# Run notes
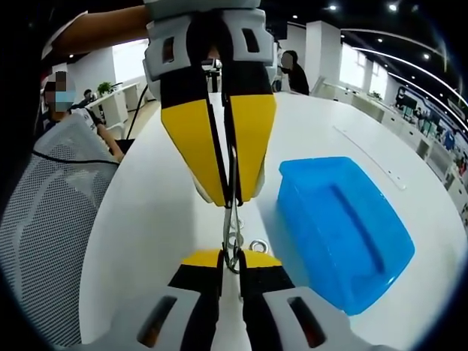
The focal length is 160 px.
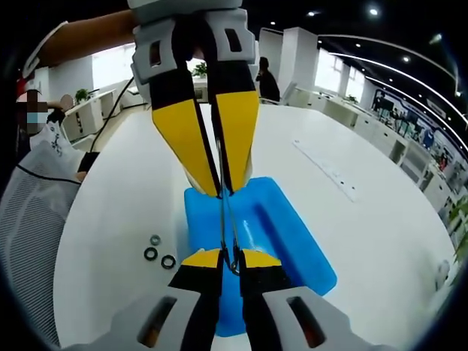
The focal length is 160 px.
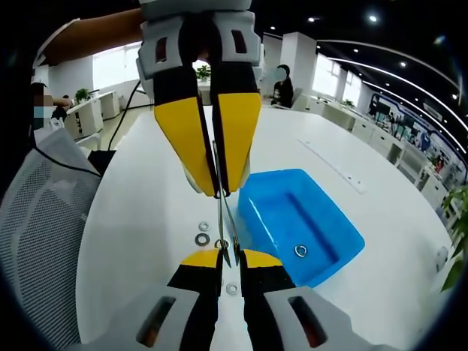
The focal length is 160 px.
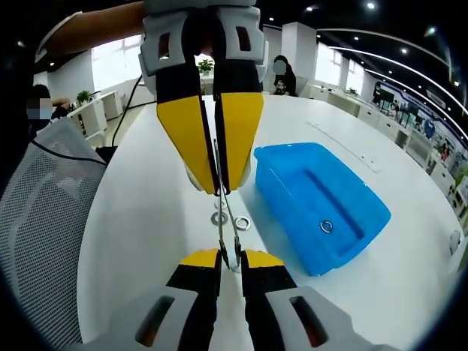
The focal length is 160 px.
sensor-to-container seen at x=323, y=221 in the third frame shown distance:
205 millimeters
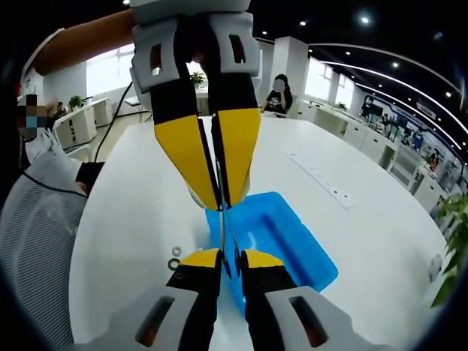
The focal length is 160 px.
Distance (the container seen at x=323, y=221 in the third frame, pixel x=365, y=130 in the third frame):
2600 millimeters
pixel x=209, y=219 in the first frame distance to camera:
175 millimeters
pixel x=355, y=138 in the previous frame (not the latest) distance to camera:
423 millimeters
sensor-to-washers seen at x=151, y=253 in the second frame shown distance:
165 millimeters
